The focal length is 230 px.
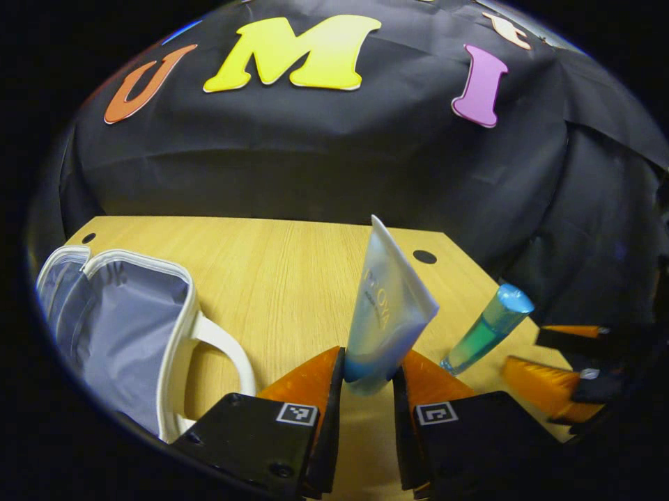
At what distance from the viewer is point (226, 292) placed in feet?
0.875

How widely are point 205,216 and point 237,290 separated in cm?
27.3

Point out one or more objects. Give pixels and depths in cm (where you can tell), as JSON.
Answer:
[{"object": "wooden table", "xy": [277, 278], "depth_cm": 30.8}, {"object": "pale squeeze tube", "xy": [389, 306], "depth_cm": 8.1}, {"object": "open suitcase", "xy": [116, 327]}]

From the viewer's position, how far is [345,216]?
478 millimetres

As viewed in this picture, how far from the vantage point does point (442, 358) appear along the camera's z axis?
0.210 meters

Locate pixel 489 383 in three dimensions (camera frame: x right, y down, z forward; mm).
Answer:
(175, 185, 168)

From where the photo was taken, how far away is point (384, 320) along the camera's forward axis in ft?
0.270

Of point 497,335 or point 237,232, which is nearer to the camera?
point 497,335

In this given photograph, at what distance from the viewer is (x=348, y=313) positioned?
0.268 m

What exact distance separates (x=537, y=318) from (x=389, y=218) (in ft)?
2.177

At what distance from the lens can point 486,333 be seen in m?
0.133

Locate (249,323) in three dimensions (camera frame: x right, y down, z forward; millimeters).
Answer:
(-101, 94, 229)

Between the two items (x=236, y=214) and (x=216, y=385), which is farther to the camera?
(x=236, y=214)

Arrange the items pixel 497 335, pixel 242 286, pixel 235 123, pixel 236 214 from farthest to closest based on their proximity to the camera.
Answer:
pixel 236 214
pixel 235 123
pixel 242 286
pixel 497 335

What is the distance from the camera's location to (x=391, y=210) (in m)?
0.477

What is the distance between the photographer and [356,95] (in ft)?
1.068

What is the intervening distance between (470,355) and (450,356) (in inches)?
1.25

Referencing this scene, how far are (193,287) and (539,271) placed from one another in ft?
2.713
